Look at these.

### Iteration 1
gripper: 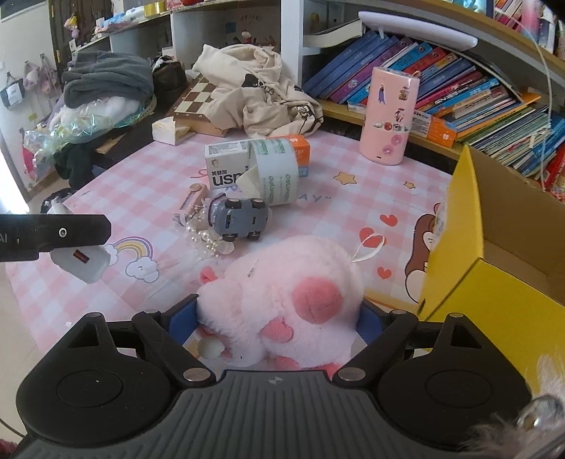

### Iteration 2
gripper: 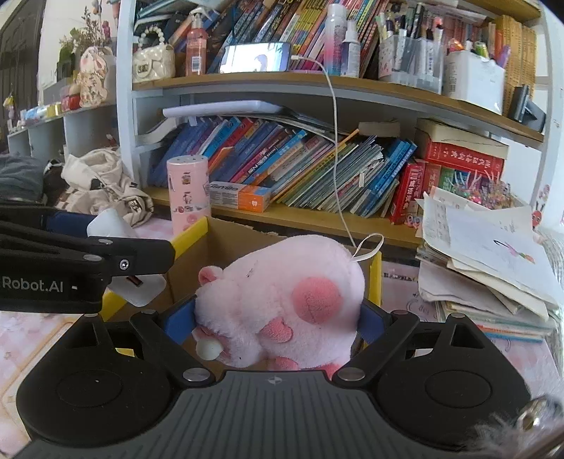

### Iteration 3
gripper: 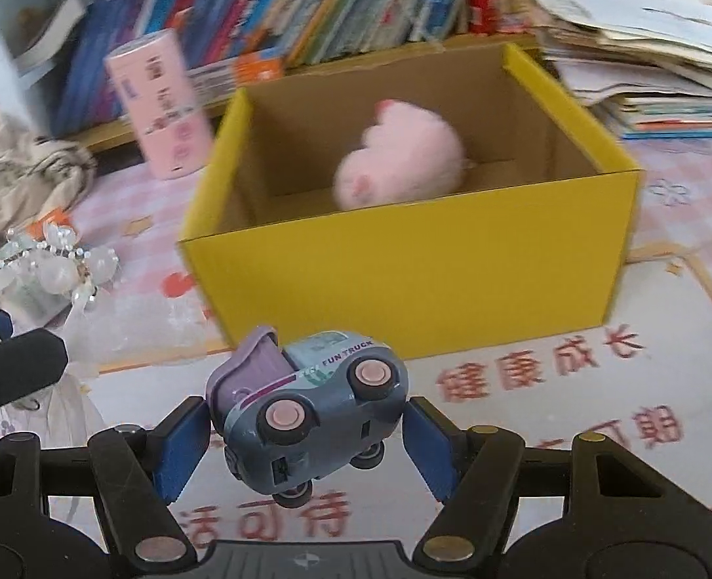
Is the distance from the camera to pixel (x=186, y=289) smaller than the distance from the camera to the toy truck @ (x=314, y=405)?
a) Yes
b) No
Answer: b
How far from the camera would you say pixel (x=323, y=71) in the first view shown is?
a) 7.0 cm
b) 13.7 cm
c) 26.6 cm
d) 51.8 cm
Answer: d
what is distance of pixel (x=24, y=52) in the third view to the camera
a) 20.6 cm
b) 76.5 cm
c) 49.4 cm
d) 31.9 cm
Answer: c
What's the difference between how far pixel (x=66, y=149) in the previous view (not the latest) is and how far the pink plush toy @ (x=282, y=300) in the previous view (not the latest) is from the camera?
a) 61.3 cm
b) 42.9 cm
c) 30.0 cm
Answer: a
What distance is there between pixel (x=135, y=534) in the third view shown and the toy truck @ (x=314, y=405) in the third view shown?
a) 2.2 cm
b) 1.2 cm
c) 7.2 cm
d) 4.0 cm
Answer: c
